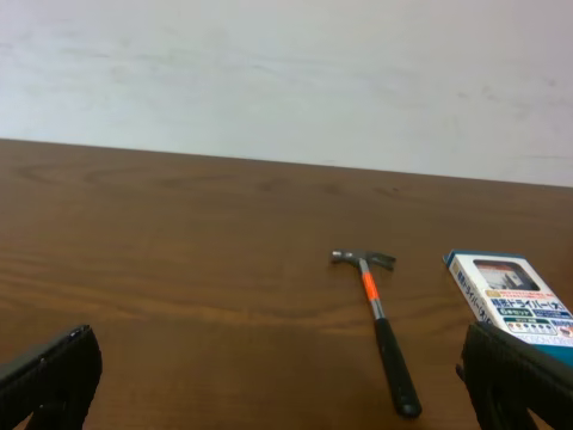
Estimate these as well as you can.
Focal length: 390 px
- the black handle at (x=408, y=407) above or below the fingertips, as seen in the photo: Below
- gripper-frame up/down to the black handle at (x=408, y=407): 6.2 in down
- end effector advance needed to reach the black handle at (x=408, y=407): 4.4 in
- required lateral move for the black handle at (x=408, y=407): Right
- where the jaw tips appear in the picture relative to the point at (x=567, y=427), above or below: Above
